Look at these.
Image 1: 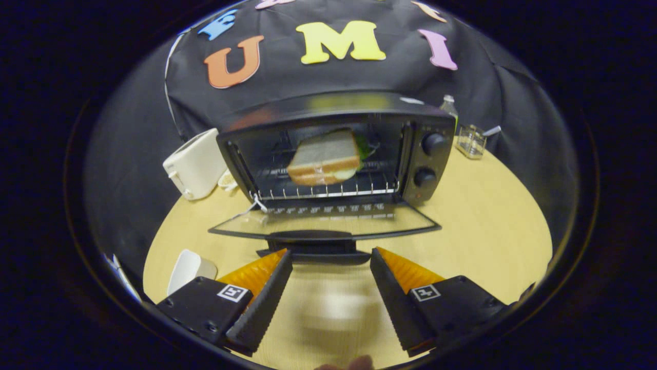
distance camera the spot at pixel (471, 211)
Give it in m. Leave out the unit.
0.238
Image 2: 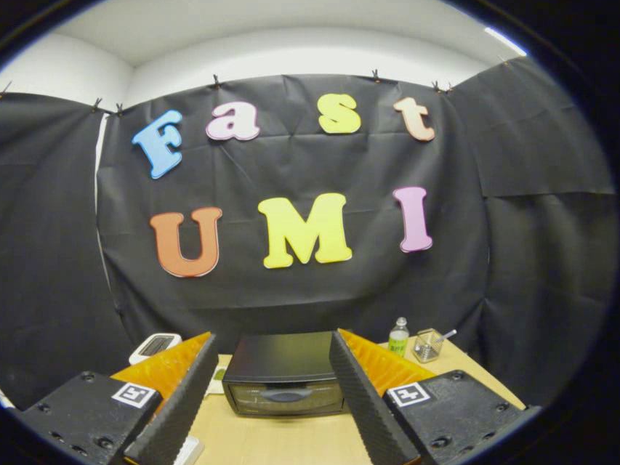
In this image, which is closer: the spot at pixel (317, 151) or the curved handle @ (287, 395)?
curved handle @ (287, 395)
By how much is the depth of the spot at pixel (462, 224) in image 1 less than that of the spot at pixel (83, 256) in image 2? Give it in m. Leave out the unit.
0.409
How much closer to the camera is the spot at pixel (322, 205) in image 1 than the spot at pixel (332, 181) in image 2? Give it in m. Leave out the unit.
0.624
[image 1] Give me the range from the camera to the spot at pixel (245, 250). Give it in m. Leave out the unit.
0.241
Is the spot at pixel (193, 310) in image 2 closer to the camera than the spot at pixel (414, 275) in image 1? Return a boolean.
False
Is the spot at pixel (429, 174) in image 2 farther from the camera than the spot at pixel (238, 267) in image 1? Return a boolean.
True
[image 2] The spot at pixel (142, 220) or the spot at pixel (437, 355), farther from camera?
spot at pixel (142, 220)
